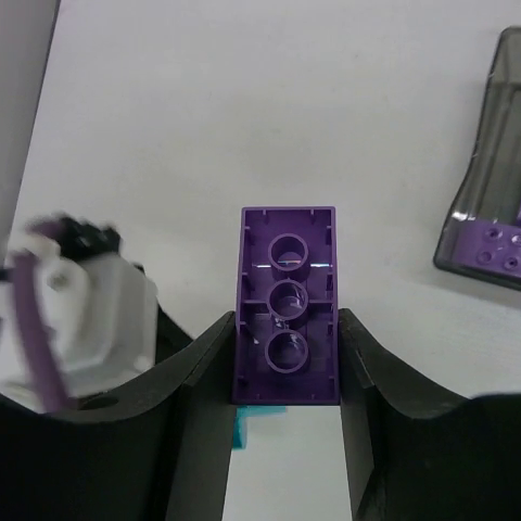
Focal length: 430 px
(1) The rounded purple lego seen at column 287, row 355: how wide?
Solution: 13 millimetres
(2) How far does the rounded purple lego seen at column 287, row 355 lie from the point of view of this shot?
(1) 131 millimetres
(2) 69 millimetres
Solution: 1
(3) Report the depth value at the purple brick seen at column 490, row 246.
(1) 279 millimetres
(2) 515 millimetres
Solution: 1
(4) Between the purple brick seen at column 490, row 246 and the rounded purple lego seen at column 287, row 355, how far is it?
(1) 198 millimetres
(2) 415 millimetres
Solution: 1
